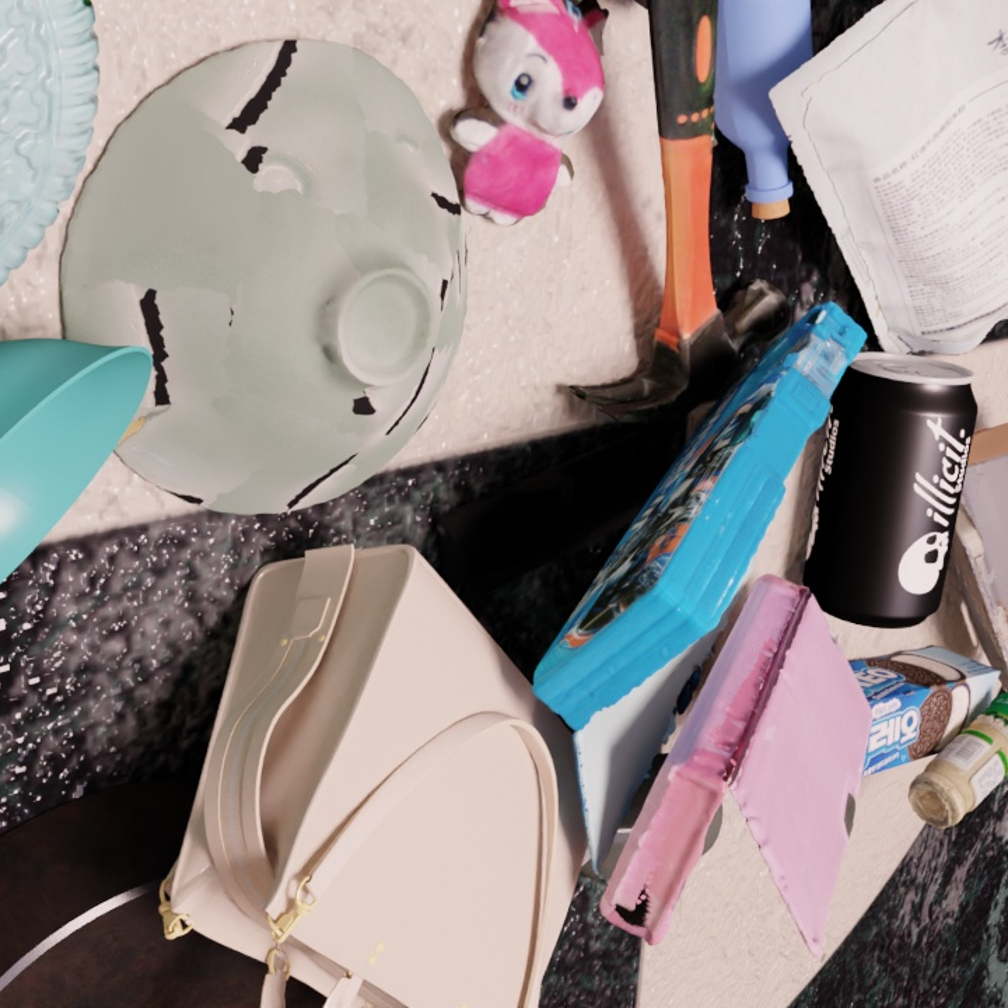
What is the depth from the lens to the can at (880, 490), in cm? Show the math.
Opposite edges: (915, 356), (859, 624)
Real size across the line of sight ~ 15.7 cm
Size in the image = sqrt((915 - 859)**2 + (624 - 356)**2) = 274 px
Focal length ~ 1280 px
Distance from the camera = focal length * real size / size in the image = 1280 * 15.7 / 274 = 73.3 cm
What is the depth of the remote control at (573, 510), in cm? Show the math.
Opposite edges: (435, 565), (678, 449)
Real size across the line of sight ~ 12.7 cm
Size in the image = sqrt((678 - 435)**2 + (565 - 449)**2) = 269 px
Distance from the camera = focal length * real size / size in the image = 1280 * 12.7 / 269 = 60.4 cm
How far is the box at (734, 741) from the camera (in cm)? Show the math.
Opposite edges: (809, 591), (647, 942)
Real size across the line of sight ~ 18.5 cm
Size in the image = sqrt((809 - 647)**2 + (942 - 591)**2) = 387 px
Distance from the camera = focal length * real size / size in the image = 1280 * 18.5 / 387 = 61.2 cm
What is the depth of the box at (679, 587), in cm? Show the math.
Opposite edges: (857, 325), (588, 860)
Real size across the line of sight ~ 27.2 cm
Size in the image = sqrt((857 - 588)**2 + (860 - 325)**2) = 599 px
Distance from the camera = focal length * real size / size in the image = 1280 * 27.2 / 599 = 58.1 cm
